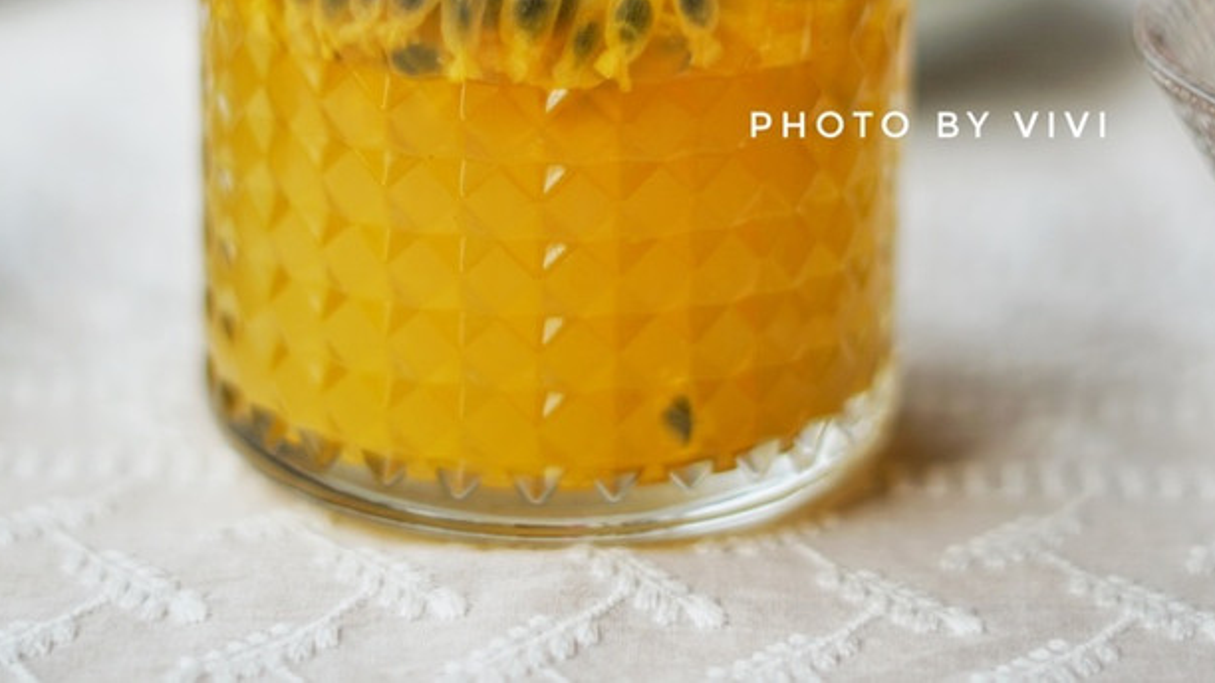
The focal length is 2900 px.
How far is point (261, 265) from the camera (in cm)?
32.8
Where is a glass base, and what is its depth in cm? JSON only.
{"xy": [604, 501], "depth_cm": 31.8}
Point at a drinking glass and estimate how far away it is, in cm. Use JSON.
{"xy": [552, 88], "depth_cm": 30.6}
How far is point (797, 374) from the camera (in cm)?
32.5
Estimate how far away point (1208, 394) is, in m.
0.362
